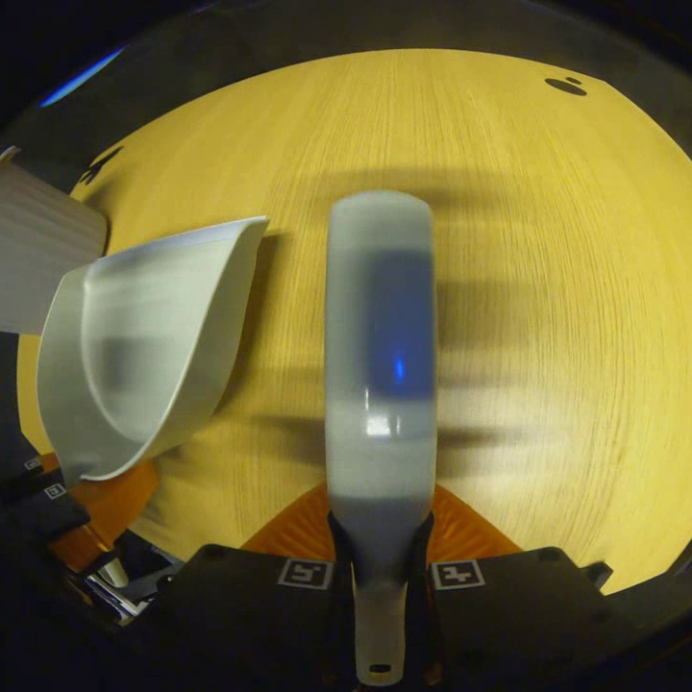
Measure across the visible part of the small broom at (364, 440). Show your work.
True size ≈ 3.6 cm
Opposite edges: (326, 441), (436, 439)
Size in pixels = √((436 - 326)² + (441 - 439)²) = 110 px
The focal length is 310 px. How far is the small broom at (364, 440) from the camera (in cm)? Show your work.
Distance = focal length × true size / size in pixels = 310 × 3.6 / 110 = 10.1 cm
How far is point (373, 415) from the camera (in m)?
0.092
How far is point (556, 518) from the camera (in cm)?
14.4
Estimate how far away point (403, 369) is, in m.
0.092
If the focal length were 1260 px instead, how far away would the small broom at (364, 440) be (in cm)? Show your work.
Distance = focal length × true size / size in pixels = 1260 × 3.6 / 110 = 41.2 cm
